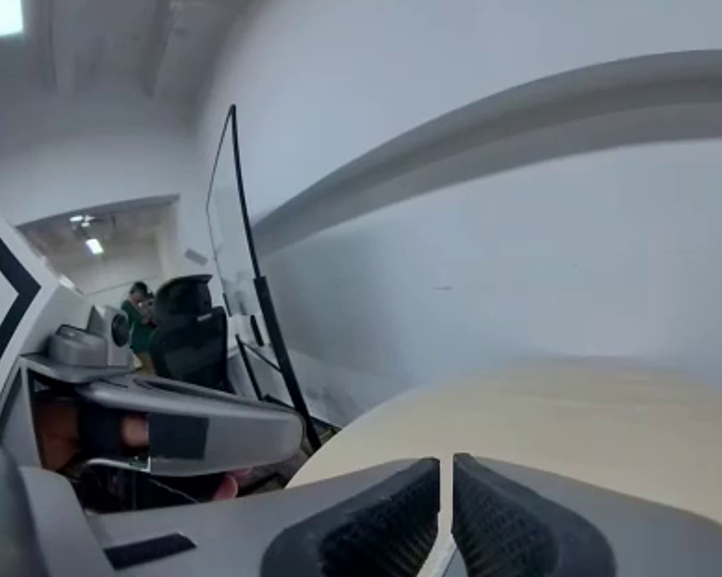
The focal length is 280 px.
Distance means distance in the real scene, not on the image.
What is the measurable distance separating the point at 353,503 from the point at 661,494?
49.0 centimetres

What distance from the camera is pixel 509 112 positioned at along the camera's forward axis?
695 mm

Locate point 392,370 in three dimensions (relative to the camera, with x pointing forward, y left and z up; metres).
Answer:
(1.326, -0.143, -0.397)

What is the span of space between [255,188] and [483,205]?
5.208 feet

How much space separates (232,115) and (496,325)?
121.5 cm

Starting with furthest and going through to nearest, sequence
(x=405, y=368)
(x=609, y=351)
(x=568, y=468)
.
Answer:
(x=405, y=368), (x=609, y=351), (x=568, y=468)

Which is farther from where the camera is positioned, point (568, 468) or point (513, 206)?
point (513, 206)

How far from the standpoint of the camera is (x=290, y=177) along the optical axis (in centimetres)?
153.6

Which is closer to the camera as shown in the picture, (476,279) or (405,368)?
(476,279)

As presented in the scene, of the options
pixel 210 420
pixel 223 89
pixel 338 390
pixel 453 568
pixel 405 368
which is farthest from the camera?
pixel 223 89

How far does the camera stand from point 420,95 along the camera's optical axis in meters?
0.829

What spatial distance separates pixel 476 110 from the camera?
0.717 meters

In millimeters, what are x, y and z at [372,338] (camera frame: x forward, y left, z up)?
(1398, -51, -249)

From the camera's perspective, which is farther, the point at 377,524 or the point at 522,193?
the point at 522,193

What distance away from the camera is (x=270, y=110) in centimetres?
163.0

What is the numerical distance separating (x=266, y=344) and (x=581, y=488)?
3.562 feet

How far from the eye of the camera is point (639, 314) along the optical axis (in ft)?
1.692

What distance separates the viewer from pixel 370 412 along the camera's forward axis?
0.735m

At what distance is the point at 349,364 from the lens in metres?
1.600

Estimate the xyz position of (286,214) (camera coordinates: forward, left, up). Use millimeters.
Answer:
(1779, 468, 458)

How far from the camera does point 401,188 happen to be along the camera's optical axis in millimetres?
1085

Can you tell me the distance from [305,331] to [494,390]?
1.459 meters

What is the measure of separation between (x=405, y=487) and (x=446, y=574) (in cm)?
34.2
